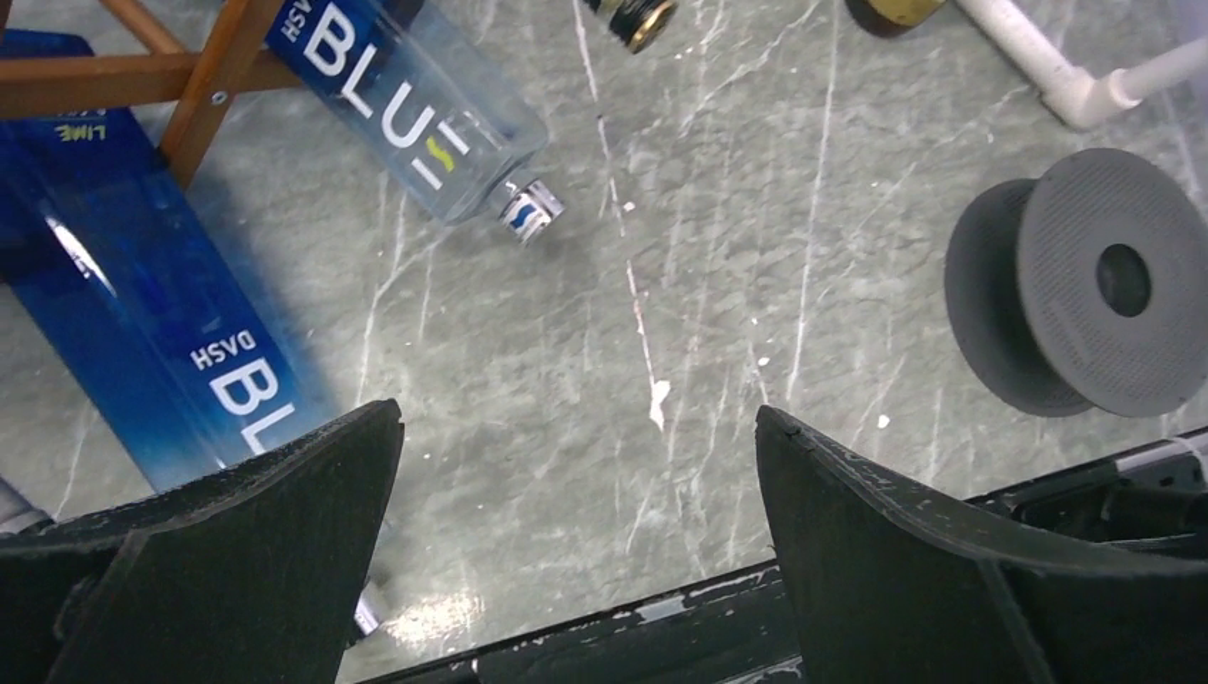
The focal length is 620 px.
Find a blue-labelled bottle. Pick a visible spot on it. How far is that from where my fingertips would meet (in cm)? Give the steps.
Where the fingertips would meet: at (577, 418), depth ≈ 14.9 cm
Blue-labelled bottle: at (409, 84), depth ≈ 28.8 cm
Forward = object depth - fingertip depth = 28.8 - 14.9 = 13.9 cm
Right of the fingertips ≈ -8.5 cm
Down from the fingertips ≈ -14.0 cm
Straight-line distance = √(forward² + right² + down²) = √(13.9² + (-8.5)² + (-14.0)²) = 21.5 cm
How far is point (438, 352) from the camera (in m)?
0.38
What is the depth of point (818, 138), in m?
0.47
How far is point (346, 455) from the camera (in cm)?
11.7
